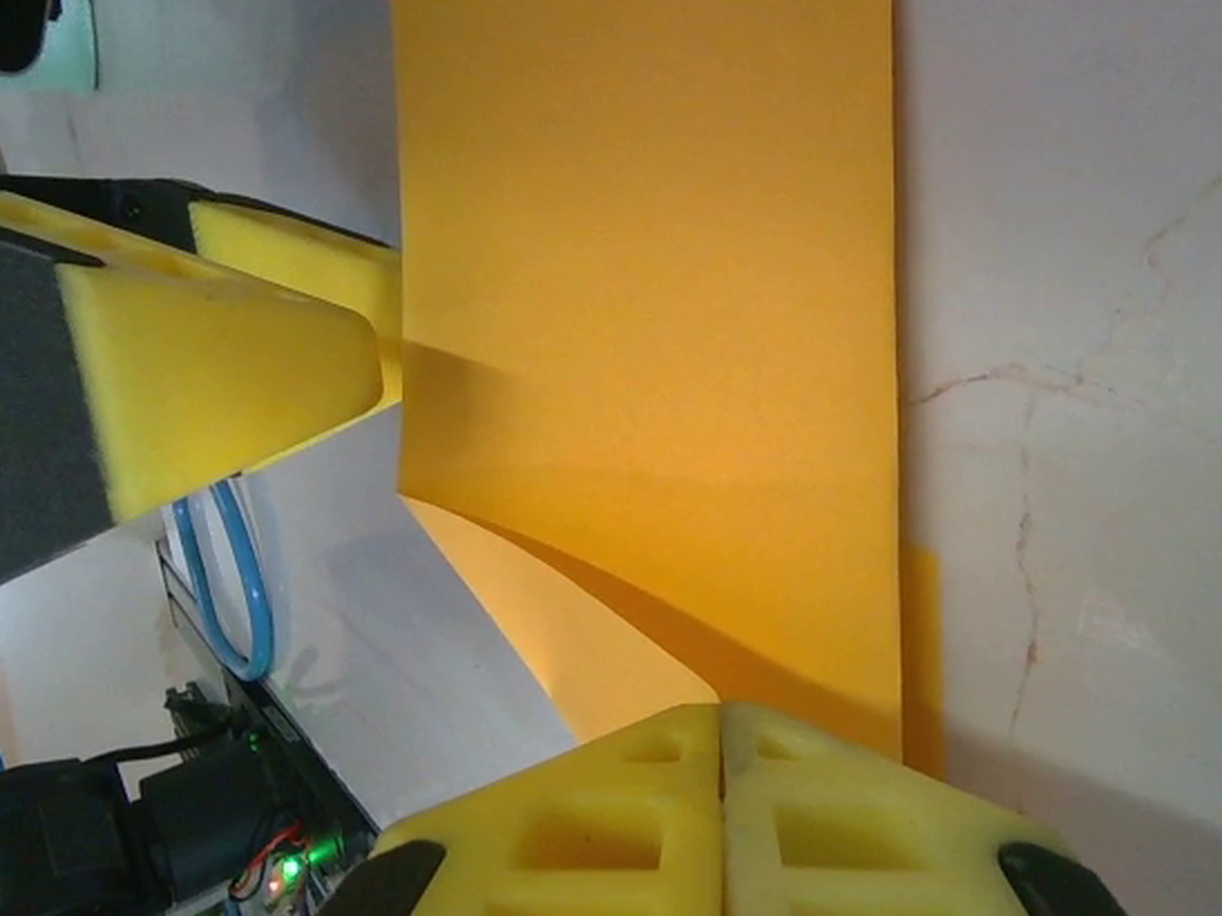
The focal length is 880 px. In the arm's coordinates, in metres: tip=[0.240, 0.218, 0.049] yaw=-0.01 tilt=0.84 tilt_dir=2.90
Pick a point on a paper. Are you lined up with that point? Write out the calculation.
Paper: pixel (648, 81)
Going straight down, the gripper lands at: (935, 625)
Offset right in the image ≈ -0.055 m
Offset up in the image ≈ 0.071 m
Image right, in the arm's axes = (cos(yaw), sin(yaw)) = (cos(-0.01), sin(-0.01)) = (1.000, -0.010)
Image up, in the arm's axes = (-sin(yaw), cos(yaw)) = (0.010, 1.000)
Move = offset right · image right + offset up · image up = -0.055 · (1.000, -0.010) + 0.071 · (0.010, 1.000) = (-0.054, 0.072) m
Target = tip + move = (0.240, 0.218) + (-0.054, 0.072) = (0.186, 0.290) m
Length of the move = √((-0.054)² + 0.072²) = 0.090 m
Lined up (within 0.02 m)? 0.090 ≥ 0.02, so no
